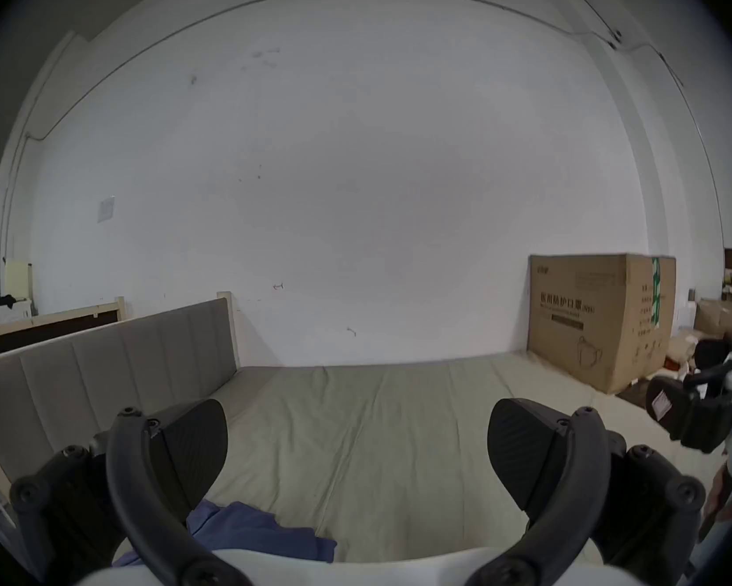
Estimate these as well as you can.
Tell me the distance from the viewpoint to pixel (256,318). I need it in centimetres. Use a full sentence. Answer: Judging by eye, pixel (256,318) is 112.8 cm from the camera.
Camera distance of pixel (348,439), in centimetres? Use a full sentence. Answer: Pixel (348,439) lies at roughly 59.9 cm from the camera.
Is pixel (264,81) at less than 60 cm from the camera? (Y/N) Answer: N
